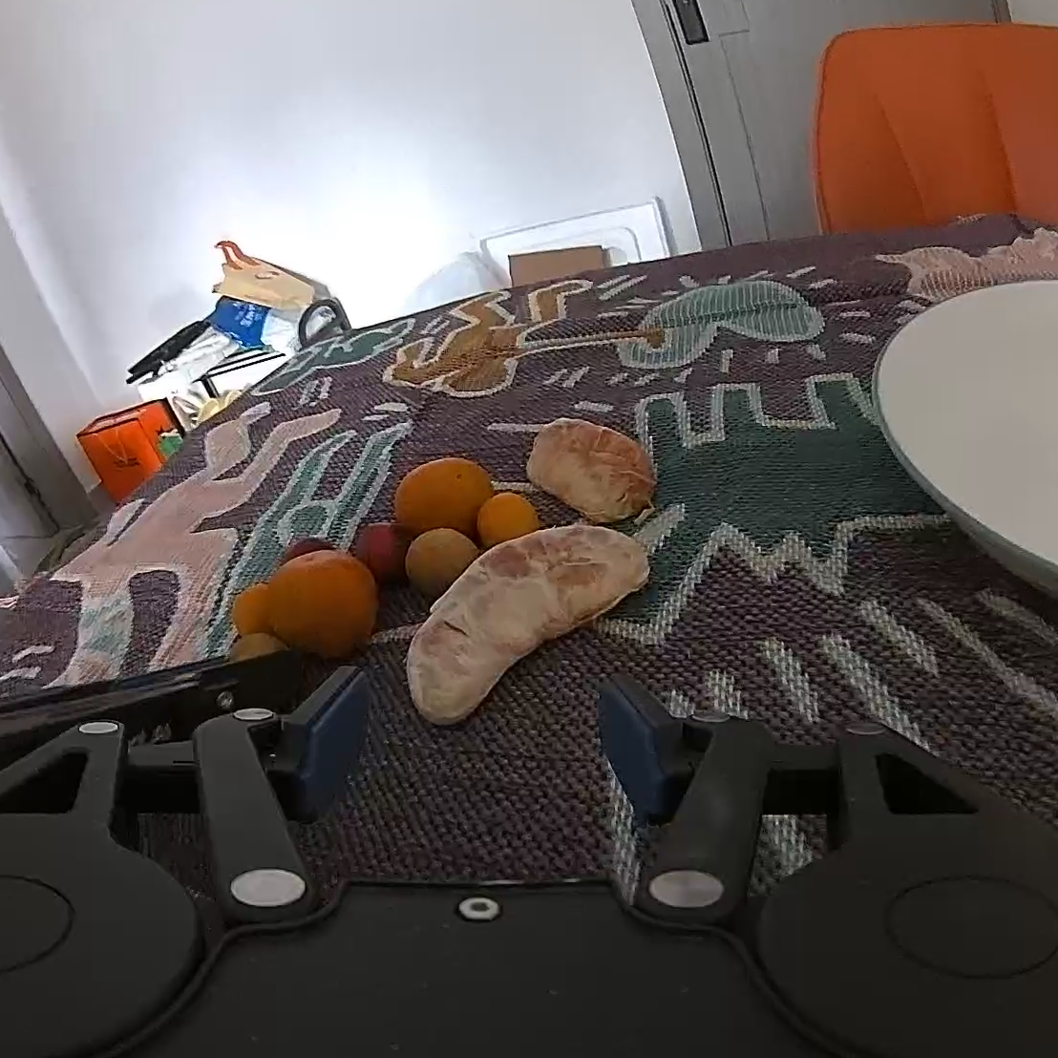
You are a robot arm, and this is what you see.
**How long does the peeled pomelo segment measure from end to end? Answer in m.**
0.08

**Tell me how far into the scene the peeled pomelo segment sits, measured from the camera. Answer in m.**
0.22

